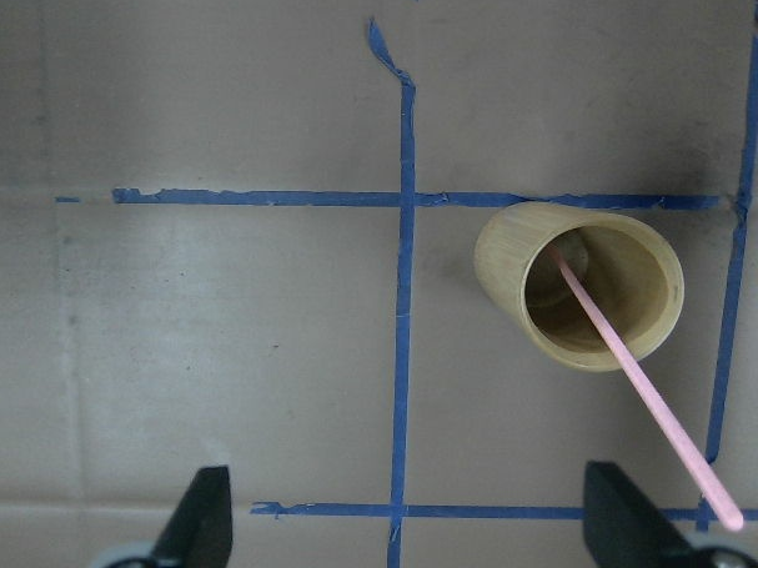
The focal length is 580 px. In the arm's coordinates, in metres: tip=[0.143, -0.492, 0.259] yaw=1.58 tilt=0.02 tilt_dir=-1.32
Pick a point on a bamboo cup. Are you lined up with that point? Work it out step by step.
Bamboo cup: at (626, 265)
Going straight down, the gripper lands at: (384, 312)
Error right in the image ≈ 0.142 m
Error up in the image ≈ 0.041 m
Image right, in the arm's axes = (cos(yaw), sin(yaw)) = (cos(1.58), sin(1.58)) = (-0.009, 1.000)
Image up, in the arm's axes = (-sin(yaw), cos(yaw)) = (-1.000, -0.009)
Move = error right * image right + error up * image up = 0.142 * (-0.009, 1.000) + 0.041 * (-1.000, -0.009) = (-0.042, 0.142) m
Target = tip + move = (0.143, -0.492) + (-0.042, 0.142) = (0.101, -0.350) m
Length of the move = sqrt((-0.042)^2 + 0.142^2) = 0.148 m
Lined up (within 0.02 m)? 0.148 >= 0.02, so no
